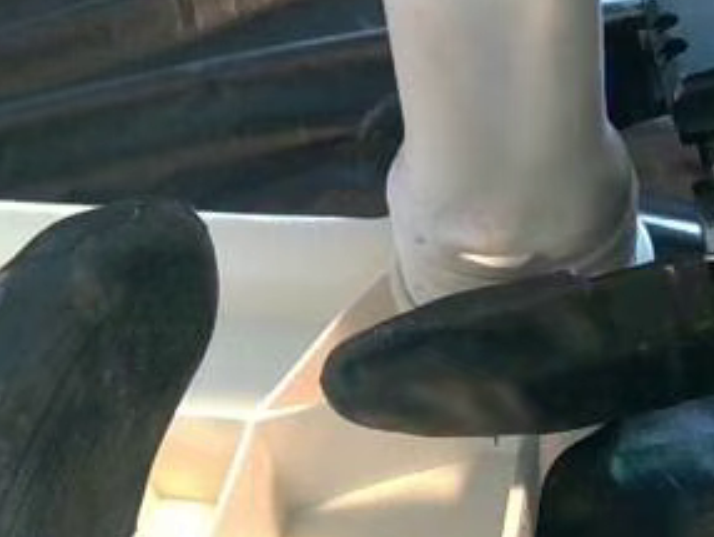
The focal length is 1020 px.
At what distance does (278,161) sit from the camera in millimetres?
306

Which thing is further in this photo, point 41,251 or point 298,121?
point 298,121

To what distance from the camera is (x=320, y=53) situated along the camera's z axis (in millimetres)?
342

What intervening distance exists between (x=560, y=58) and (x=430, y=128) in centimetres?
2.5

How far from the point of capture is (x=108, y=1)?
0.40m

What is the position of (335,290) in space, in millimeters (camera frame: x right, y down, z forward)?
(-4, 5, 225)

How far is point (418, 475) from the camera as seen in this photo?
0.661 ft

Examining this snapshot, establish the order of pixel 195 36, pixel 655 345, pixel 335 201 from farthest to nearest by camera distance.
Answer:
pixel 195 36
pixel 335 201
pixel 655 345

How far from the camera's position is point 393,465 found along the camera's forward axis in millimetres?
201

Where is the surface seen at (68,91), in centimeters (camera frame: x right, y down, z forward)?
(-10.1, -6.3, 35.5)

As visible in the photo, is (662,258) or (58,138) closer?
(662,258)

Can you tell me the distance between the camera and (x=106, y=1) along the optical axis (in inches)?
15.69

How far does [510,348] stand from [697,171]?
4.3 cm

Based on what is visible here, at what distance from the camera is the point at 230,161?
310mm

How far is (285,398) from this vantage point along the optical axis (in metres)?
0.20

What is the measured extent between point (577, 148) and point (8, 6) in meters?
0.32

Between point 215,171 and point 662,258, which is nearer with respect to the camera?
point 662,258

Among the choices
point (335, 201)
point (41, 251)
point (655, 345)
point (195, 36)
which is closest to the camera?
point (41, 251)

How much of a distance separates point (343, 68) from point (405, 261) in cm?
15.8

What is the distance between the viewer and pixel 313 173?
0.30 meters

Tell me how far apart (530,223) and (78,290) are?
105mm

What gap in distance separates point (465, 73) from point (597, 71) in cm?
2.4

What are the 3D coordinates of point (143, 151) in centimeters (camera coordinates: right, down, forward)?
(-6.7, -3.8, 32.2)
